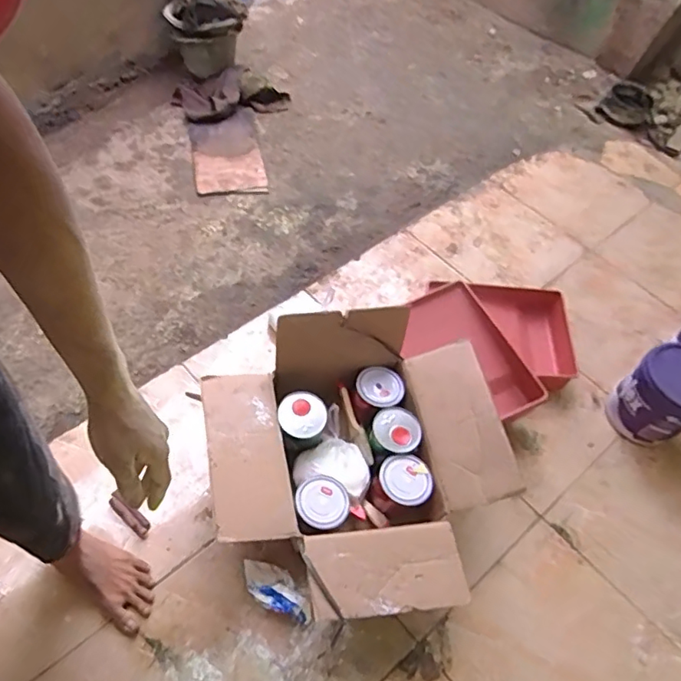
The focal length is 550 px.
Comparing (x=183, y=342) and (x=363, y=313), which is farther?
(x=183, y=342)

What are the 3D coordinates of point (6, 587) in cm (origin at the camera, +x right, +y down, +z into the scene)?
(-64.3, 47.3, 96.1)

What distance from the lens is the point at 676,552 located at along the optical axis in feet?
4.155

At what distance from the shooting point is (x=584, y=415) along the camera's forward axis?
1455 millimetres

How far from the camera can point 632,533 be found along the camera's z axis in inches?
50.14

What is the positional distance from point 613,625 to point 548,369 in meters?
0.587

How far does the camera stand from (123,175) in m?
1.704

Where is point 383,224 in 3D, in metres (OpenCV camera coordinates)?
(0.118, -0.347, 1.734)

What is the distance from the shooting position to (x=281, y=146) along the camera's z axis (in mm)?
1895

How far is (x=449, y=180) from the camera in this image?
1904mm

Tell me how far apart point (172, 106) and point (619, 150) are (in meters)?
1.587

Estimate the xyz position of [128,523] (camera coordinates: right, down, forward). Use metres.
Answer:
(-0.440, 0.378, 1.071)

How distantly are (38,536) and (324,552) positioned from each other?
507 millimetres

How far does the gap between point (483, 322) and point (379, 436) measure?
0.437 meters

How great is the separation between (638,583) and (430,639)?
47.5cm

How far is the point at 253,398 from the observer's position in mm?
1111

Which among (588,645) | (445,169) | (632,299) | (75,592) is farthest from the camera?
(445,169)

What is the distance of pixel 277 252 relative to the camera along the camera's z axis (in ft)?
5.278

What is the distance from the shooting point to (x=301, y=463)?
1129 mm

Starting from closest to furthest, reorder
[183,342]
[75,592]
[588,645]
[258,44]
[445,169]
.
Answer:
1. [75,592]
2. [588,645]
3. [183,342]
4. [445,169]
5. [258,44]

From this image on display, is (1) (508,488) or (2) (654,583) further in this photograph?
(2) (654,583)

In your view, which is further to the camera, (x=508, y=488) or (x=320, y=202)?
(x=320, y=202)

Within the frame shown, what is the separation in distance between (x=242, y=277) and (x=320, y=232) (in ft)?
0.969
